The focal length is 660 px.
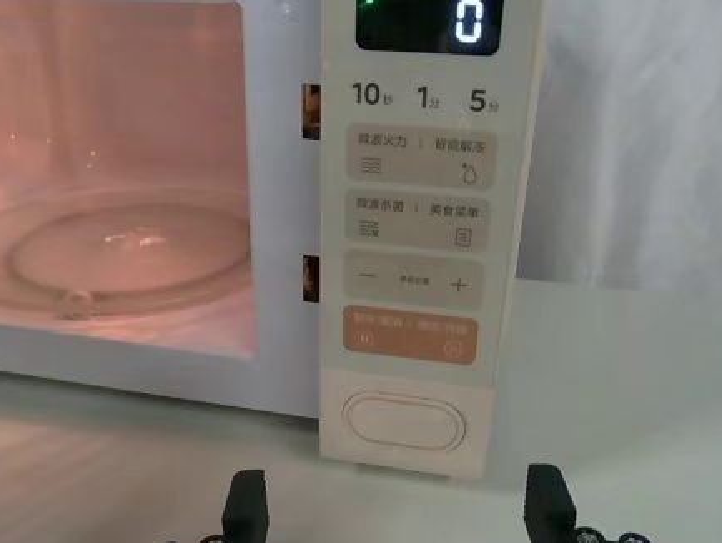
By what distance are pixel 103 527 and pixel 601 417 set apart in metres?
0.274

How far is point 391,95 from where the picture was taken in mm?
248

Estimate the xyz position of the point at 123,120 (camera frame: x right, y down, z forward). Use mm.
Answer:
(-222, -141, 612)

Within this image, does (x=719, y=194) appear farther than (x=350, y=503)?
Yes

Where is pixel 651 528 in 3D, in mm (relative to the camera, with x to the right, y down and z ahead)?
(137, 121, 306)

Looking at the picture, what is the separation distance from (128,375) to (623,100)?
463 millimetres

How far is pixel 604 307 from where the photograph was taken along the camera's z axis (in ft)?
1.689

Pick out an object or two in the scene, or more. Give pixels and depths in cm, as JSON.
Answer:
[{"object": "button", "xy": [405, 422], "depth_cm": 30.5}, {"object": "orange key", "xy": [408, 332], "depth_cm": 28.5}]

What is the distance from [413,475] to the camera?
0.334m

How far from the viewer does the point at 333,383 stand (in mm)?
304

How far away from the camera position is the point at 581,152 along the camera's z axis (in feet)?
1.945

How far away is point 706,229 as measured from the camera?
1.955 ft

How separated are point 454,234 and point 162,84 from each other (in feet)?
1.394

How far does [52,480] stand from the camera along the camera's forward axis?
322 mm

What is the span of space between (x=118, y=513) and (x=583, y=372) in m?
0.291

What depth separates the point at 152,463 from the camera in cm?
33.5

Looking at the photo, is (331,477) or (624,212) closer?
(331,477)

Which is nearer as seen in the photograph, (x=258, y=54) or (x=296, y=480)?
(x=258, y=54)
